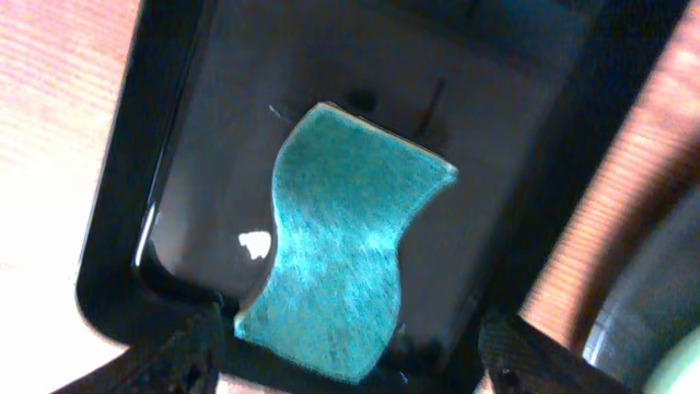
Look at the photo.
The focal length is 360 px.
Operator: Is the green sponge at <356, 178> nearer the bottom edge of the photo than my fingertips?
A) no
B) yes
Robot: A)
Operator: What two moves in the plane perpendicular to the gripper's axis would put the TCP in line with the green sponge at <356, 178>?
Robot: right: 2 millimeters; up: 14 millimeters
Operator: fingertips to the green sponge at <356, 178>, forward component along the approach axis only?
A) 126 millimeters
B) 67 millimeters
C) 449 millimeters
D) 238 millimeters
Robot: B)
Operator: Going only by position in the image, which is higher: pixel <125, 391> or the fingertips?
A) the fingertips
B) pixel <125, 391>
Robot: A)
